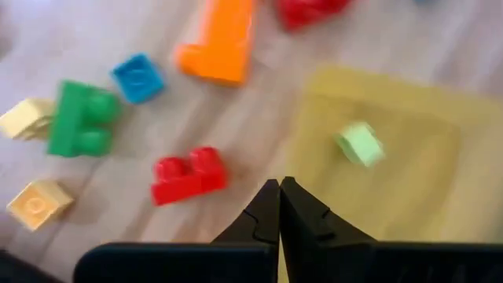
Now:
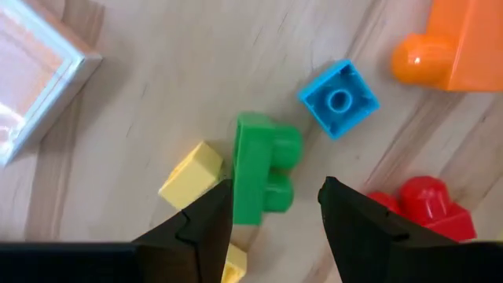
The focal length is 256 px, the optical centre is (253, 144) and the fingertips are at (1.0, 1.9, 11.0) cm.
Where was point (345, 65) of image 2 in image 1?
[139, 54]
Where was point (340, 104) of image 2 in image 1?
[137, 80]
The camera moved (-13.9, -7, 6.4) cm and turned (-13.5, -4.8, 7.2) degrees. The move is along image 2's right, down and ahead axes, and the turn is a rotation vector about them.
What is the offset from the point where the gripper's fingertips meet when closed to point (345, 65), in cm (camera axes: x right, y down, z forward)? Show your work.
Same point in image 1: (139, 54)
Lens distortion: small
With the camera's turn undone = (139, 54) rotated by (13.5, 4.8, -7.2) degrees = (138, 0)
Parallax in x = 138 - 345 = -207 px
Pixels from centre = 138 - 253 = -115 px
Depth = (focal length * move right - pixels from centre * move ahead) / parallax = (256 * (-13.9) - (-115) * 6.4) / (-207) = (-3558.4 - (-736)) / (-207) = -2822.4 / (-207) = 13.6 cm
Right of the camera = (x - centre x) * depth / focal length = (345 - 253) * 13.6 / 256 = 4.9 cm
Down from the camera = (y - centre y) * depth / focal length = (65 - 144) * 13.6 / 256 = -4.2 cm
From the fingertips = (right, down, depth) - fingertips = (4.9, -4.2, 13.6) - (1.0, 1.9, 11.0) = (3.9, -6.1, 2.6) cm
Is that point where the fingertips would close? no
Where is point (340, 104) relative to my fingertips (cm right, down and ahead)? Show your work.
Same point in image 1: (137, 80)
Lens distortion: small
With the camera's turn undone = (137, 80) rotated by (13.5, 4.8, -7.2) degrees = (142, 30)
Parallax in x = 142 - 340 = -198 px
Pixels from centre = 142 - 253 = -111 px
Depth = (focal length * move right - pixels from centre * move ahead) / parallax = (256 * (-13.9) - (-111) * 6.4) / (-198) = (-3558.4 - (-710.4)) / (-198) = -2848 / (-198) = 14.4 cm
Right of the camera = (x - centre x) * depth / focal length = (340 - 253) * 14.4 / 256 = 4.9 cm
Down from the camera = (y - centre y) * depth / focal length = (104 - 144) * 14.4 / 256 = -2.2 cm
From the fingertips = (right, down, depth) - fingertips = (4.9, -2.2, 14.4) - (1.0, 1.9, 11.0) = (3.9, -4.1, 3.4) cm
Is that point where the fingertips would close? no
